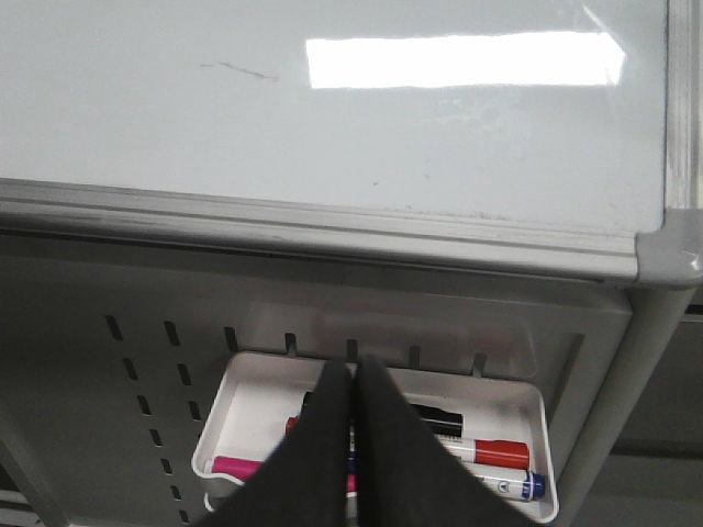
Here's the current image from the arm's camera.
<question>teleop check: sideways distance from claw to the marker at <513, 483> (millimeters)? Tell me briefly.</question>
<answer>The left/right gap between the gripper fingers and the marker at <513, 483> measures 90 mm right.</answer>
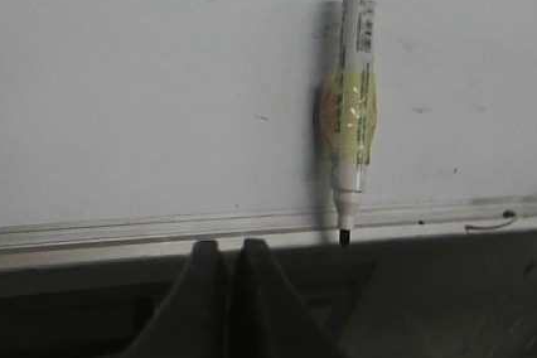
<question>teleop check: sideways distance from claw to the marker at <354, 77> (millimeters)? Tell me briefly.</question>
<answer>The left/right gap between the gripper fingers and the marker at <354, 77> measures 61 mm right.</answer>
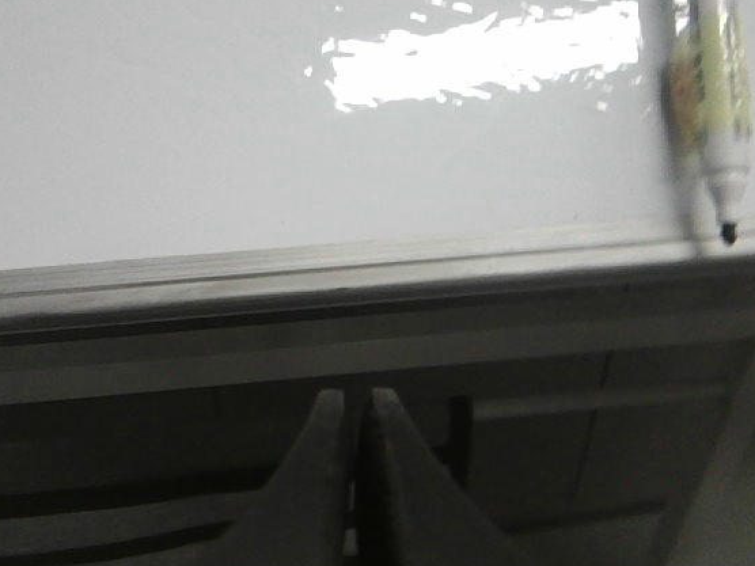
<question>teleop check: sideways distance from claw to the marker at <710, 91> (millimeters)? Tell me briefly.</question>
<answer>The left/right gap between the gripper fingers and the marker at <710, 91> measures 133 mm right.</answer>
